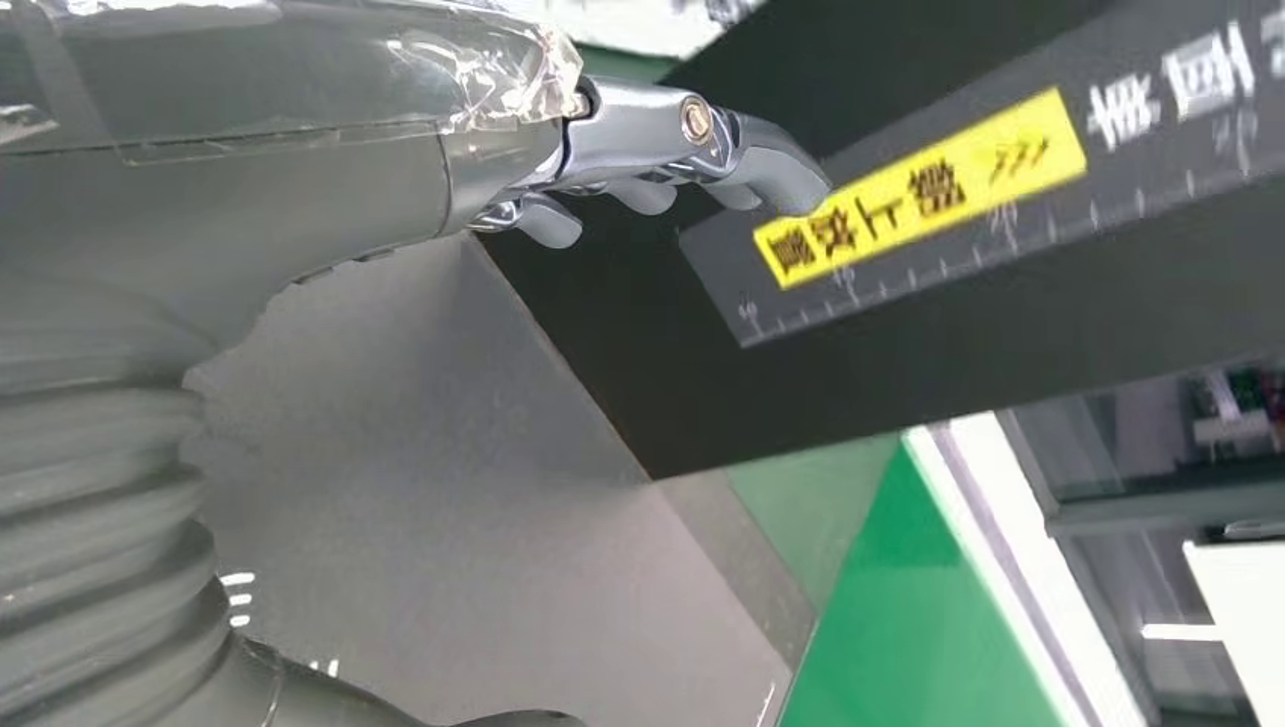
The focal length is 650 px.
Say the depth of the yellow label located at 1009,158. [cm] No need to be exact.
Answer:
Depth: 15 centimetres.
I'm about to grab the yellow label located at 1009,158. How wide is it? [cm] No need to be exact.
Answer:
I'd put it at 2 centimetres.
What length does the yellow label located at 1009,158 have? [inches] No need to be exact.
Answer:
Somewhere around 3 inches.
